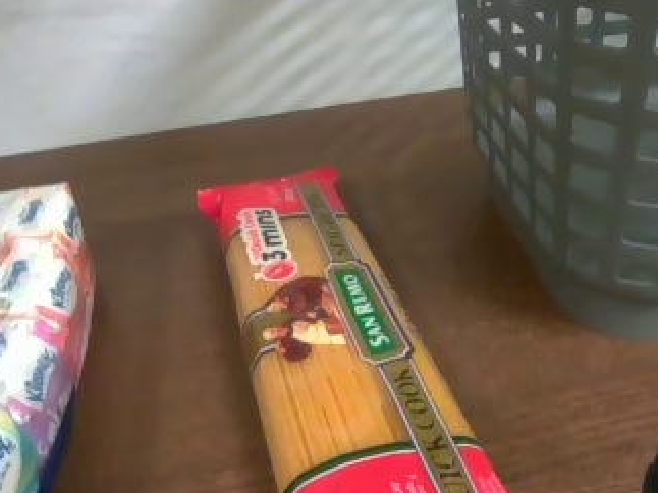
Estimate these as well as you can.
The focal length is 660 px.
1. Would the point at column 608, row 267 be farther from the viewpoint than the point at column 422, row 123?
No
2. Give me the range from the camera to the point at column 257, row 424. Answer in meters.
0.319
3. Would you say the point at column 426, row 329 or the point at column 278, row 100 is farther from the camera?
point at column 278, row 100
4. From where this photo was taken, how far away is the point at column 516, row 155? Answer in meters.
0.375
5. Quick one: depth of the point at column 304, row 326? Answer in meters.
0.325
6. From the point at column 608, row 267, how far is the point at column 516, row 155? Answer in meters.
0.089
